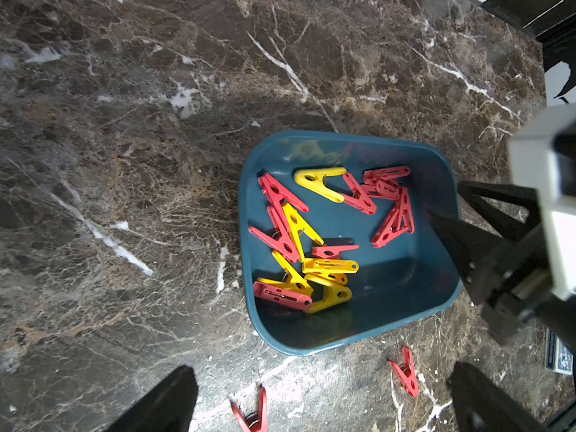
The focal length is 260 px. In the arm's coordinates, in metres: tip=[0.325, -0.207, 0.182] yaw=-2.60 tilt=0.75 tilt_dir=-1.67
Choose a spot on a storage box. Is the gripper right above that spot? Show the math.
Storage box: at (397, 283)
Spot straight below the gripper: (250, 320)
Error right in the image ≈ 0.196 m
Error up in the image ≈ 0.010 m
Image right, in the arm's axes = (cos(yaw), sin(yaw)) = (cos(-2.60), sin(-2.60)) = (-0.857, -0.516)
Image up, in the arm's axes = (-sin(yaw), cos(yaw)) = (0.516, -0.857)
Move = error right × image right + error up × image up = 0.196 × (-0.857, -0.516) + 0.010 × (0.516, -0.857) = (-0.163, -0.110) m
Goal = tip + move = (0.325, -0.207) + (-0.163, -0.110) = (0.162, -0.317) m
Length of the move = √((-0.163)² + (-0.110)²) = 0.197 m
Lined up (within 0.02 m)? 0.197 ≥ 0.02, so no
